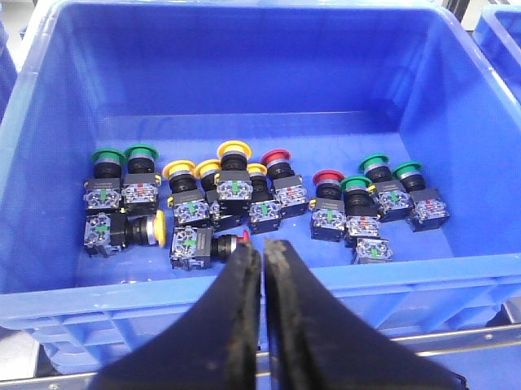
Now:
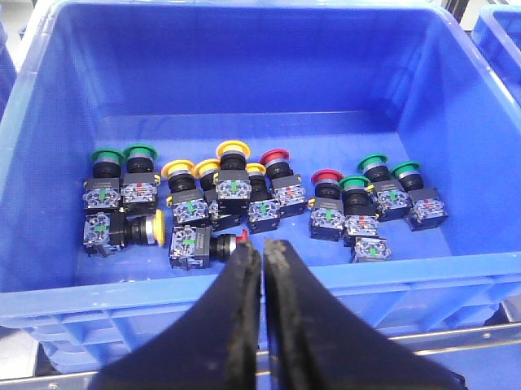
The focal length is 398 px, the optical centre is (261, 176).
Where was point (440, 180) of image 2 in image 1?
[441, 181]
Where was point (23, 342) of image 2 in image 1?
[23, 343]
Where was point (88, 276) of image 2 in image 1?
[89, 277]
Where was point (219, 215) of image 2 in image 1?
[220, 216]
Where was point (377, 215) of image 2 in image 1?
[378, 216]
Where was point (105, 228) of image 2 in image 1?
[106, 229]
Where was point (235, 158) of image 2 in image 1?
[236, 158]
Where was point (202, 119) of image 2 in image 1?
[203, 119]
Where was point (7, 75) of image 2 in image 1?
[8, 76]
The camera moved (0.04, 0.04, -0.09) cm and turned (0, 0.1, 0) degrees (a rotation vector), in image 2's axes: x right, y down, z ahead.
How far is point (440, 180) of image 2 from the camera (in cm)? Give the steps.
Same point in image 1: (441, 181)
Lens distortion: small
Without the rotation = (441, 181) rotated by (0, -0.1, 0) degrees = (440, 181)
Shift in y = 181 - 180 = 1 px, too small to triangulate
Depth by eye ≈ 46.4 cm
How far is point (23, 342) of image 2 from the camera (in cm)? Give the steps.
Same point in image 1: (23, 343)
Lens distortion: small
Without the rotation = (23, 343) rotated by (0, -0.1, 0) degrees = (22, 343)
Shift in x = 22 - 23 = -1 px, too small to triangulate
Depth by eye ≈ 33.9 cm
